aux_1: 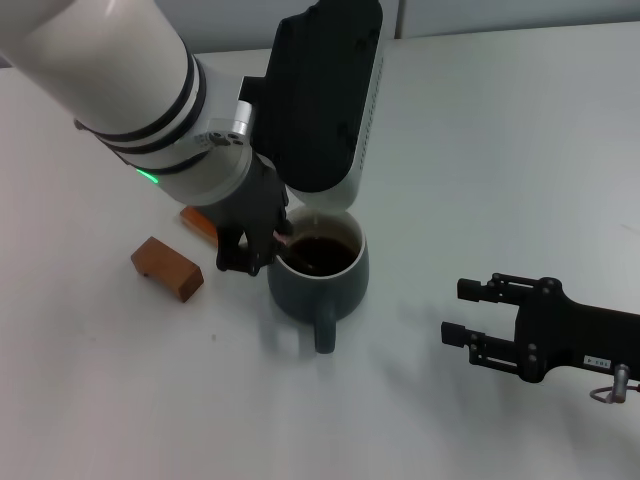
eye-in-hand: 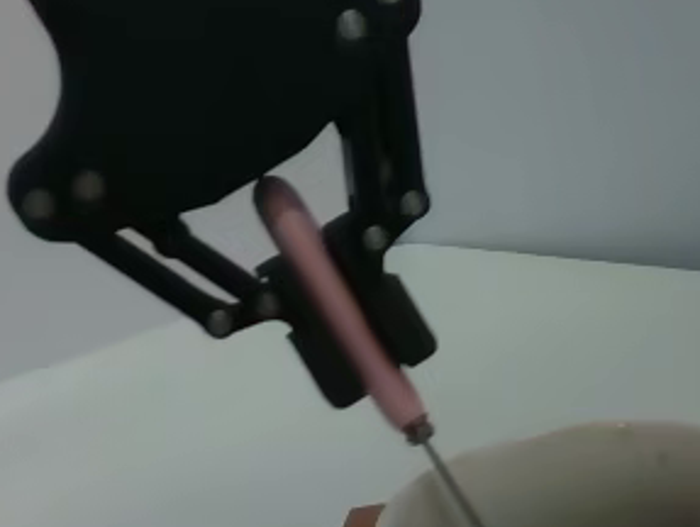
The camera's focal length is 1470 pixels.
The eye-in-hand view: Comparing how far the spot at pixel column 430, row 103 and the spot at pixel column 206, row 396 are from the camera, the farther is the spot at pixel column 430, row 103.
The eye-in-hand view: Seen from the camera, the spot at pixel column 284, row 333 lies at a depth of 84.0 cm.
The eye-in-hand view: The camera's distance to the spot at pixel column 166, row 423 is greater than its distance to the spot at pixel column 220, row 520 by 14.6 cm.
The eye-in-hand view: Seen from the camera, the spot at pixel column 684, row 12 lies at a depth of 74.7 cm.
